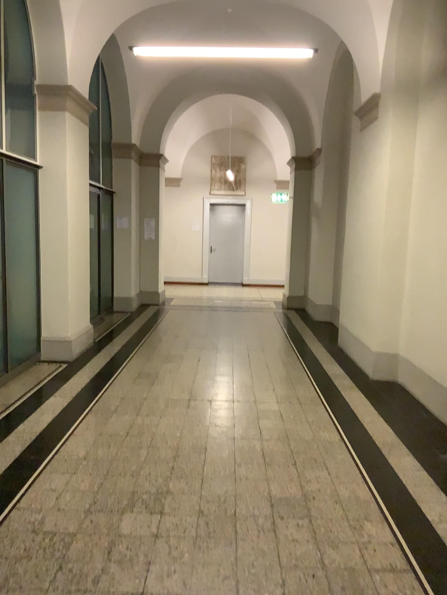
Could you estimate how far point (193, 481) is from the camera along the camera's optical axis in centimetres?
302

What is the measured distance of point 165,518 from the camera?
2633 mm

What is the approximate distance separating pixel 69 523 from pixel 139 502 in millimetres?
389

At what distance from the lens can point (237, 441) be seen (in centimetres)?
358

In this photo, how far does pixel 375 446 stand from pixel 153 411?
1752 millimetres

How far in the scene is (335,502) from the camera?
2.84 m

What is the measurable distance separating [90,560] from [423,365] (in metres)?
3.45

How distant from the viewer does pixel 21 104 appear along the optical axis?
4.89 meters

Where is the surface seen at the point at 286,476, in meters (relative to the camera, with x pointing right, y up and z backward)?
(0.40, -1.16, -3.11)

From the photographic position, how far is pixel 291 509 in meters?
2.75

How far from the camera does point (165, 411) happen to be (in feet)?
13.5

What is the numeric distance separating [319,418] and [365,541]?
63.3 inches

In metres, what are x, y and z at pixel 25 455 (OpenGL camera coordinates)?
(-1.31, -1.09, -3.31)

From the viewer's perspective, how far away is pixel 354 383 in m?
4.93

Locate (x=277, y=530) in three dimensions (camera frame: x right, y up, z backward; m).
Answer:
(0.28, -1.23, -2.56)

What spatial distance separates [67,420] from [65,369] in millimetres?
1169

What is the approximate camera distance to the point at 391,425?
398cm
